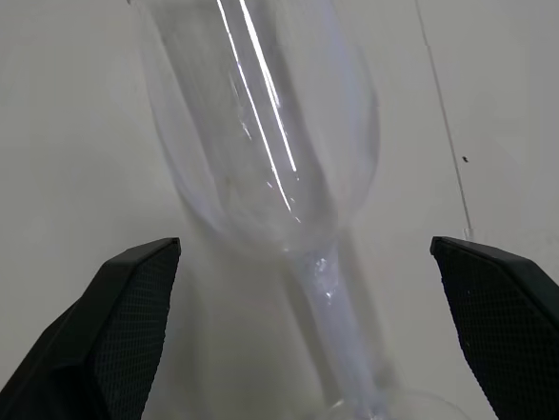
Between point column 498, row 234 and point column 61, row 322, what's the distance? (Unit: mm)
~200 mm
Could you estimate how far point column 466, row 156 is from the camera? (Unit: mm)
About 193 mm.
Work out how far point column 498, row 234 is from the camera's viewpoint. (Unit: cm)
That's 19.4 cm.
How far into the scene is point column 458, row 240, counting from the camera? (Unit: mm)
Point column 458, row 240 sits about 96 mm away.
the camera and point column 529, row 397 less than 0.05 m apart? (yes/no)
no
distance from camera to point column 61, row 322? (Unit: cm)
Looks like 6.2 cm.
